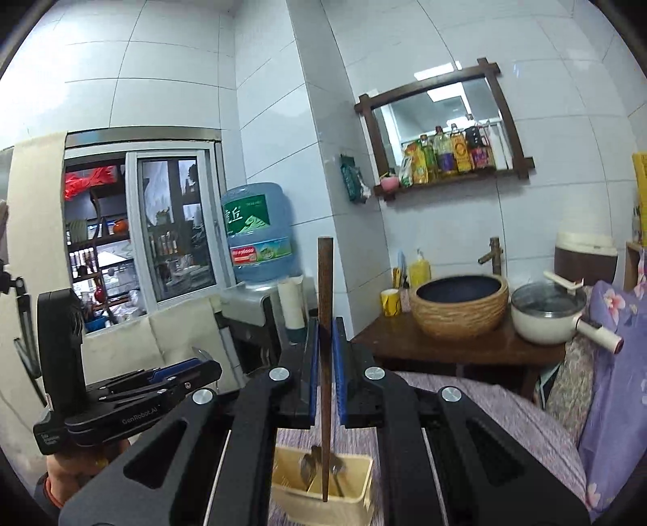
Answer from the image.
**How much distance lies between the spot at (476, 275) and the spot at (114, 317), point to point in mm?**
Approximately 1536 mm.

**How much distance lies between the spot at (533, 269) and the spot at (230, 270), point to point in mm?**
Approximately 1398 mm.

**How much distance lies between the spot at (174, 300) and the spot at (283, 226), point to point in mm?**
Approximately 569 mm.

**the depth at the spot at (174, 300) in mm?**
Approximately 920 mm.

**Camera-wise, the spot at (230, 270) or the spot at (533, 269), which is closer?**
The spot at (533, 269).

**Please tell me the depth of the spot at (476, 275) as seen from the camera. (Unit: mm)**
Approximately 894 mm.

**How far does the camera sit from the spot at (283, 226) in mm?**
Approximately 972 mm.

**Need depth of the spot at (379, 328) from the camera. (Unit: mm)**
Approximately 985 mm.

